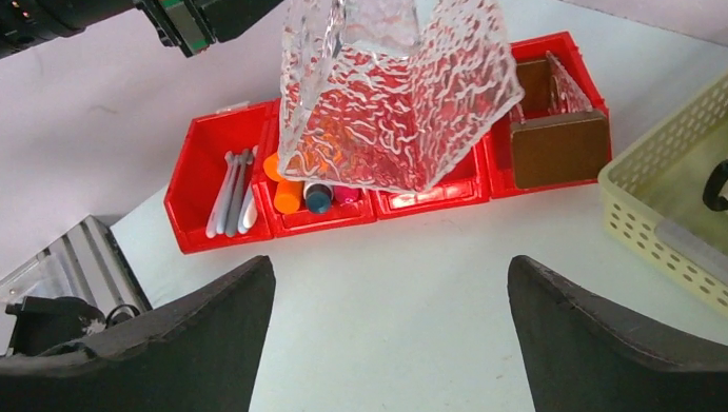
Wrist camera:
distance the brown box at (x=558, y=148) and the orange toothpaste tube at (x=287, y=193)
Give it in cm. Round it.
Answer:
27
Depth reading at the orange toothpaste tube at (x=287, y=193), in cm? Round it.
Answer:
49
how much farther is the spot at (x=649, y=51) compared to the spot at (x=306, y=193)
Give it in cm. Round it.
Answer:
7
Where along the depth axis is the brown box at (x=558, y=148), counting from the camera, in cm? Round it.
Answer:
38
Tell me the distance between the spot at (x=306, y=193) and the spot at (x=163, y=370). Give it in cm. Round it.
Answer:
40
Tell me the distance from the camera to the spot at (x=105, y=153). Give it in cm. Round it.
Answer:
66
